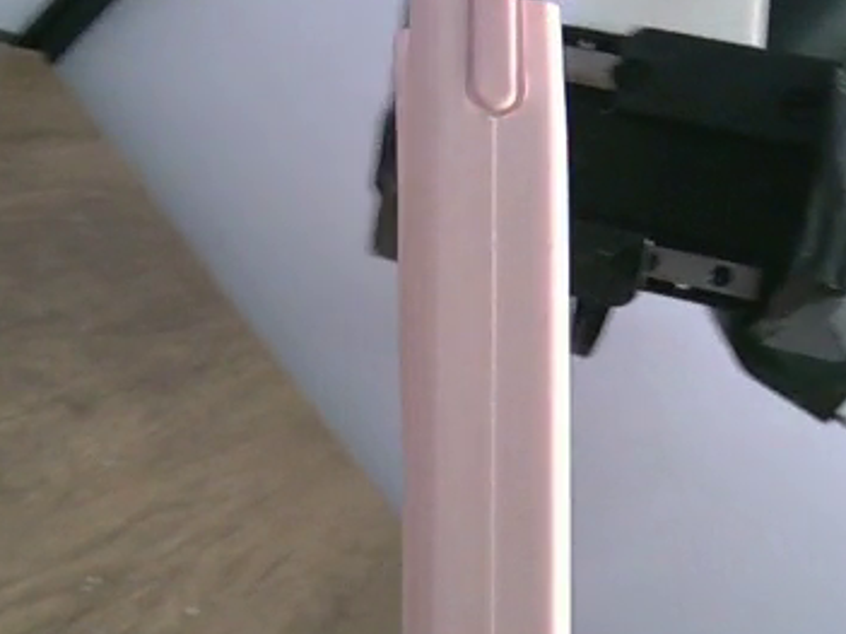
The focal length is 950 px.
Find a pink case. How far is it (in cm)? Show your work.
Location: (478, 51)
Edges: (402, 390), (566, 390)
Size in pixels = 566 − 402 = 164 px
Real size ≈ 1.2 cm
Distance = focal length × real size / size in pixels = 950 × 1.2 / 164 = 7.0 cm
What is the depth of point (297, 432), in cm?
76.1
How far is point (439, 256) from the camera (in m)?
0.072
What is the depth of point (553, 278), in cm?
7.2
